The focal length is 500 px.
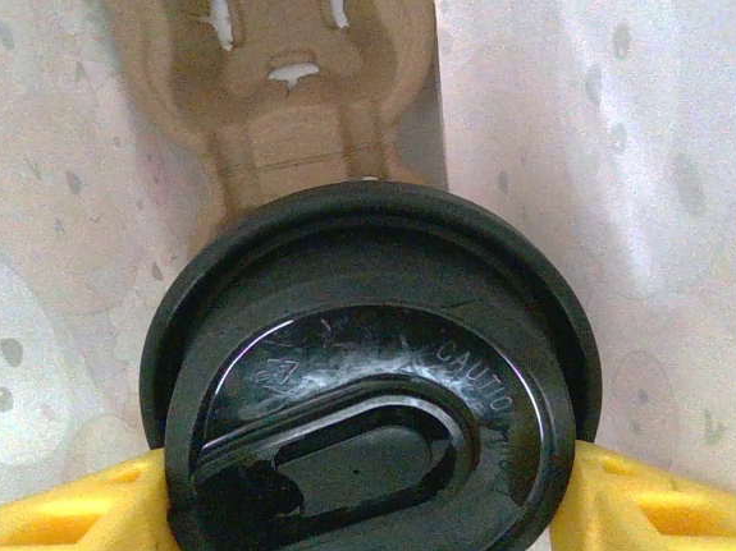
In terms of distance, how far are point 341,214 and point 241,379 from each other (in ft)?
0.101

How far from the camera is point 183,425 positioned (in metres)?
0.077

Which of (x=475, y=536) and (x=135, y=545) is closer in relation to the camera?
(x=135, y=545)

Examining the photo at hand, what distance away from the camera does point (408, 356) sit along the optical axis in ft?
0.248

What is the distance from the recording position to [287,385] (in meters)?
0.077

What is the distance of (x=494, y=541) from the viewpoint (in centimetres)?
8.9

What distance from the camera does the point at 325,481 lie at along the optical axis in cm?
8.1

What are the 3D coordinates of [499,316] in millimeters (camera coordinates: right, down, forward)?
(20, 6, 75)

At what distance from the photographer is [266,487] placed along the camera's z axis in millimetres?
81

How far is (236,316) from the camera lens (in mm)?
75

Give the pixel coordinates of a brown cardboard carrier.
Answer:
(278, 101)

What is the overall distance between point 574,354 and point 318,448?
0.050 meters

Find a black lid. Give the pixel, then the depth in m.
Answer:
[368,427], 0.078 m

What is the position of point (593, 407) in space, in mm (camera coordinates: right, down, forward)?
(43, 25, 96)

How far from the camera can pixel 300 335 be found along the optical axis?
0.075m

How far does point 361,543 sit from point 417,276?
50 millimetres

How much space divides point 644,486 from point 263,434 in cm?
5.8

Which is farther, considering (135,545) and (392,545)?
(392,545)
